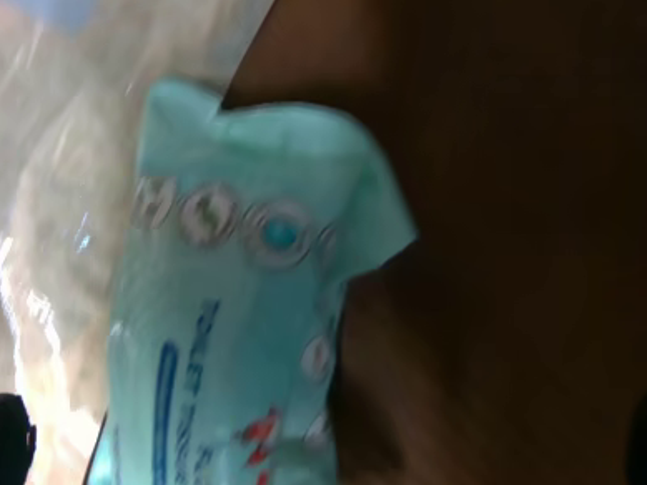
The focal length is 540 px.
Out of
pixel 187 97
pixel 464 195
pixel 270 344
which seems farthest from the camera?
pixel 464 195

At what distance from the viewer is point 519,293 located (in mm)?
159

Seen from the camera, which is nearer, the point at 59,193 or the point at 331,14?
the point at 59,193

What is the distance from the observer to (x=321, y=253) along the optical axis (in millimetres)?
107

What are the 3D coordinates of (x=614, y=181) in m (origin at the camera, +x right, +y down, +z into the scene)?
(0.082, -0.017, 0.159)

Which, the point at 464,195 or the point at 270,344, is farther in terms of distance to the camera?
the point at 464,195

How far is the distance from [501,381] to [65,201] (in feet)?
0.423

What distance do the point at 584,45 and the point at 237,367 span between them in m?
0.129

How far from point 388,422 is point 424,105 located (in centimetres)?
9.1

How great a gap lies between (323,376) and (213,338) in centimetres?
3.3

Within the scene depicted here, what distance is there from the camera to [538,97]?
6.06 inches

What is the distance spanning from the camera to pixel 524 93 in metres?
0.154

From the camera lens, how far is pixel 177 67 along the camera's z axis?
0.429ft

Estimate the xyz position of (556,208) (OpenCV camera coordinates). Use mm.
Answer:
(66, -10, 158)

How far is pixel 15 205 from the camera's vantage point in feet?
0.399

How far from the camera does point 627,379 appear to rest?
0.541 ft

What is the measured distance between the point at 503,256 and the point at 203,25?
10.2cm

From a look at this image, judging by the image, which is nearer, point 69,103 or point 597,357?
point 69,103

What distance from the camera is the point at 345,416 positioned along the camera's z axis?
0.514 ft

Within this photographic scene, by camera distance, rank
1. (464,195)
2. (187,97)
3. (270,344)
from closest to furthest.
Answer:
(270,344)
(187,97)
(464,195)

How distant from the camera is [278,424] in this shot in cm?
11.0

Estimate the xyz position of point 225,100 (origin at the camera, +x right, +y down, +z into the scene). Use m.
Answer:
(-0.027, -0.039, 0.145)

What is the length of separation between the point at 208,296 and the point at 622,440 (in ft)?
0.446
